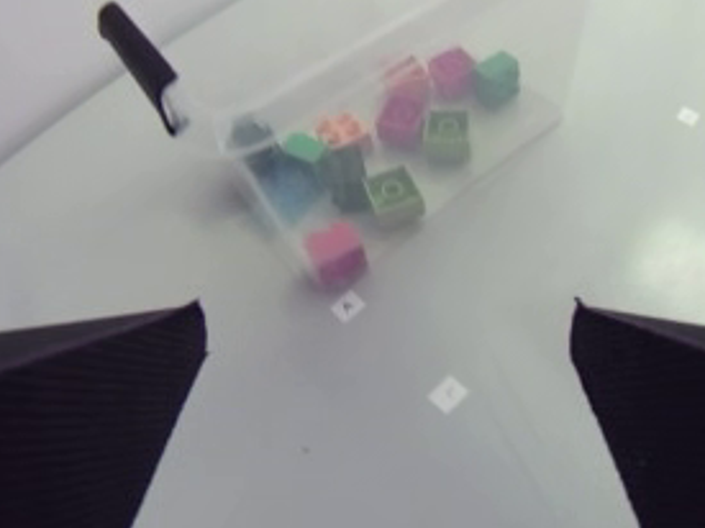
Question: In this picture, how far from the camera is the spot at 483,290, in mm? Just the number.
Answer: 348

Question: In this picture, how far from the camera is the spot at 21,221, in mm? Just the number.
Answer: 463

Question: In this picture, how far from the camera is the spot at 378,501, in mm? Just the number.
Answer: 294

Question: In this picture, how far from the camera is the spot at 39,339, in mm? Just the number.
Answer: 69

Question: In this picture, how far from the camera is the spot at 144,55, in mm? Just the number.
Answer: 237

